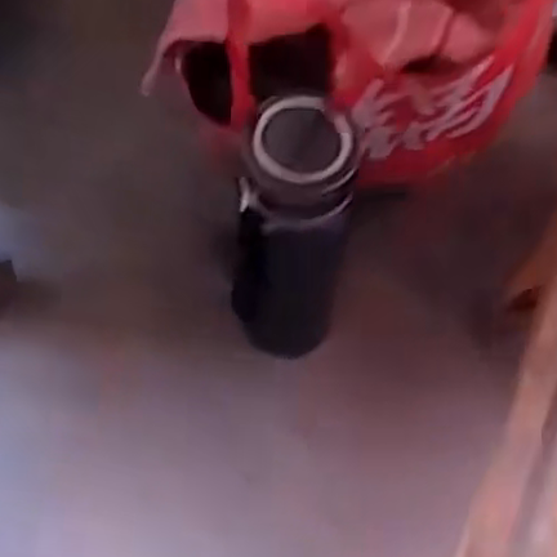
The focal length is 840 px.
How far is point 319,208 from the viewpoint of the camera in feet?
1.572

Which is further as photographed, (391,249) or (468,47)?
(391,249)

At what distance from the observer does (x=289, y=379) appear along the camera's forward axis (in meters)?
0.689

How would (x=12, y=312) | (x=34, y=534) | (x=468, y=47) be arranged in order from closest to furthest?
(x=468, y=47), (x=34, y=534), (x=12, y=312)

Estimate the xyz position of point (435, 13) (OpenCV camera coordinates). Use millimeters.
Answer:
(92, -155, 498)

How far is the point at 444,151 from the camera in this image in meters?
0.641

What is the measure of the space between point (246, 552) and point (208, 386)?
5.25 inches

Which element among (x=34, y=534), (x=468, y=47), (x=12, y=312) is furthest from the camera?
(x=12, y=312)

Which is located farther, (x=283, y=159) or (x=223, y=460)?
(x=223, y=460)

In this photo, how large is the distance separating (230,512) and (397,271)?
9.57 inches

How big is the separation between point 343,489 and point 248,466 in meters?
0.078

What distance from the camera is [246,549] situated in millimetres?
646

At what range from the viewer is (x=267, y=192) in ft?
1.571

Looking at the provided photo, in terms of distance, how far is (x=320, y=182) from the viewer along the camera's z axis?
470 mm

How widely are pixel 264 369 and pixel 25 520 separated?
0.712 ft

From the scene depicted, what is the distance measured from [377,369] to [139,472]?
20.7cm

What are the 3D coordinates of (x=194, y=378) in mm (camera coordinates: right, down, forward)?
(-68, 81, 681)

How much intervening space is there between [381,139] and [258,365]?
0.727ft

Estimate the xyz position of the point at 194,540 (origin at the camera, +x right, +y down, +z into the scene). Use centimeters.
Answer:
(-6.5, 20.1, 64.3)

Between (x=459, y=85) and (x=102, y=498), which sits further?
(x=102, y=498)

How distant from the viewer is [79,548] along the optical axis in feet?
2.055

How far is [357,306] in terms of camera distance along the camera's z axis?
698mm

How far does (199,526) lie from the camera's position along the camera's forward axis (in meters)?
0.647
